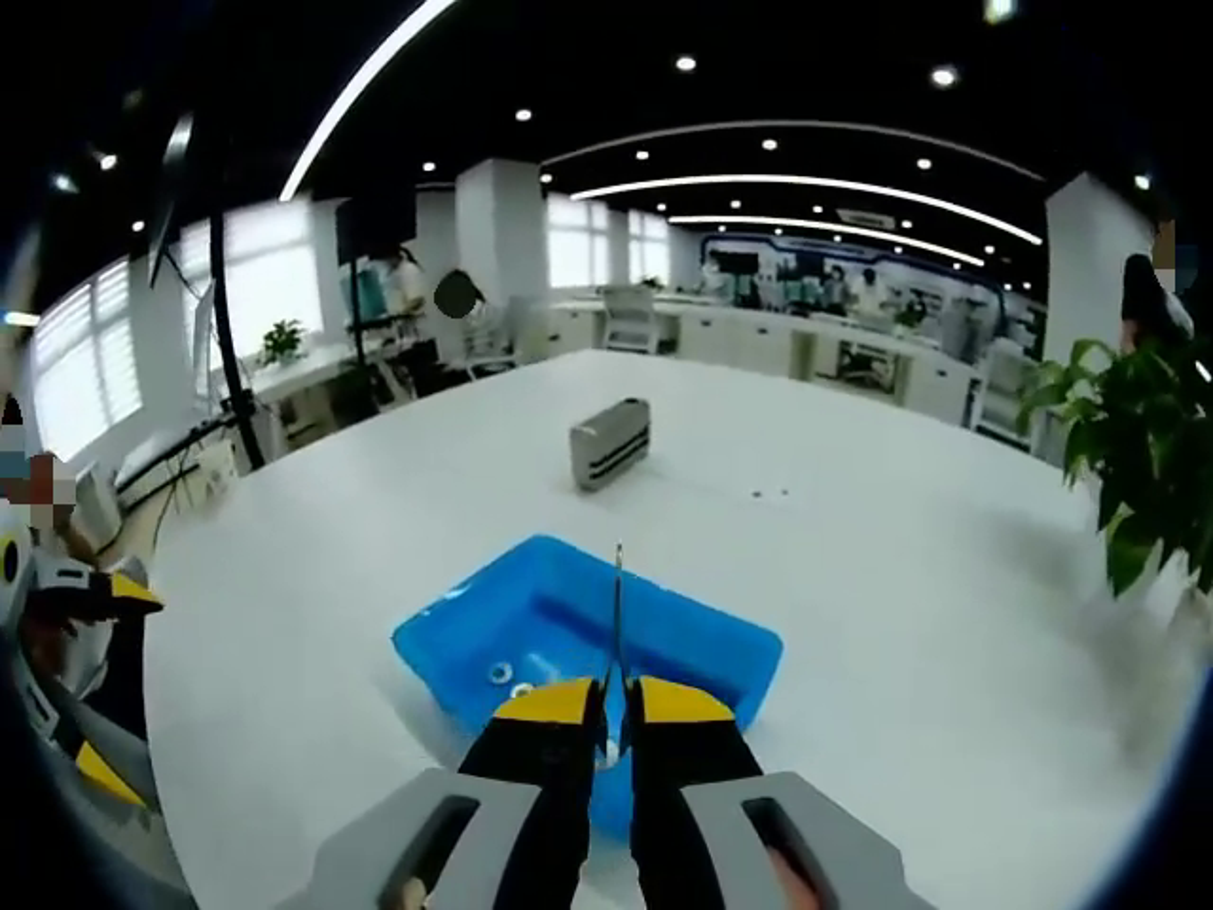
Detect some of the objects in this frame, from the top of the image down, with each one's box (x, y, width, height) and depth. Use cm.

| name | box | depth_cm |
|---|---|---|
| computer monitor | [713, 250, 47, 25] | 461.9 |
| office chair | [603, 284, 70, 71] | 278.5 |
| gray metal box | [570, 398, 80, 93] | 40.0 |
| blue plastic tray | [392, 537, 391, 303] | 25.8 |

